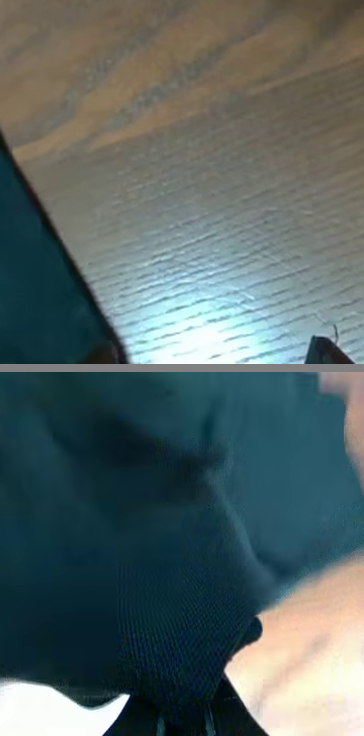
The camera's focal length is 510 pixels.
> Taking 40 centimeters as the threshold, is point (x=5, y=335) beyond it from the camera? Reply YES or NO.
NO.
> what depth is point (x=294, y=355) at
22.2 centimeters.
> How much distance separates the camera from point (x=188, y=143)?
22.0 centimeters.
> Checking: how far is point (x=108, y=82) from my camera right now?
22.5 centimeters.
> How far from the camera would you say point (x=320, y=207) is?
21.0 centimeters.
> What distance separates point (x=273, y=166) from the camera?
21.3 centimeters.
